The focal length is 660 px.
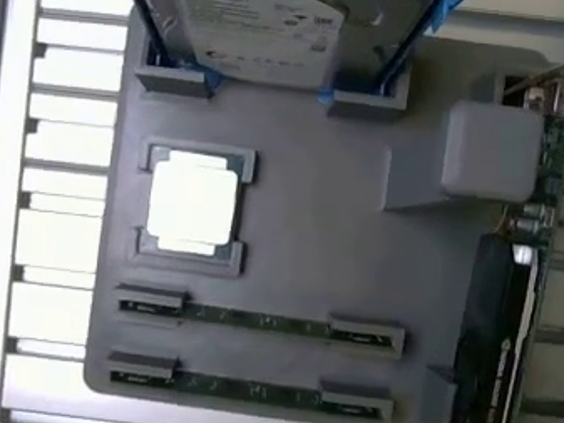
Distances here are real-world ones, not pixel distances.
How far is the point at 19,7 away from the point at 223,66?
0.124 meters

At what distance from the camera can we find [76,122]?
0.349 metres

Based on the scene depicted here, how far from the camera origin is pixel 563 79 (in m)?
0.271

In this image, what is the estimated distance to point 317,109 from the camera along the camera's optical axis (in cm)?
34.4

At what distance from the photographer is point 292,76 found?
1.041 ft

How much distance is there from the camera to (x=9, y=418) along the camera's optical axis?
34.4 centimetres

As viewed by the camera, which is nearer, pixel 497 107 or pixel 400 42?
pixel 497 107

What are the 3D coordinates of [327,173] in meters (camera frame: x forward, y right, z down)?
(0.343, 0.022, -0.019)

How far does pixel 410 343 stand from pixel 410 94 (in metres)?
0.127

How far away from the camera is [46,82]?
0.349m

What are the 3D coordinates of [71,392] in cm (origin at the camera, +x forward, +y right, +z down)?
(34.2, -11.4, 9.8)

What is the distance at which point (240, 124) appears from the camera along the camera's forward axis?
34.2 centimetres

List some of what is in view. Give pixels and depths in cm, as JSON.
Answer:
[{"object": "hard drive", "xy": [275, 9], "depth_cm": 23.7}, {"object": "ram", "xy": [248, 387], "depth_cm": 33.8}]

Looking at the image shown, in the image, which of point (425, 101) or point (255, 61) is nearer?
point (255, 61)

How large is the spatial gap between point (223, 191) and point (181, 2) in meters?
0.110

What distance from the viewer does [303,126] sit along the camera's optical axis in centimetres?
34.3

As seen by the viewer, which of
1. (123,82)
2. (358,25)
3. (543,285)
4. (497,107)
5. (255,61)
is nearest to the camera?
(497,107)

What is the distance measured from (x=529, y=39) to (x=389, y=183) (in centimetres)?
10.7
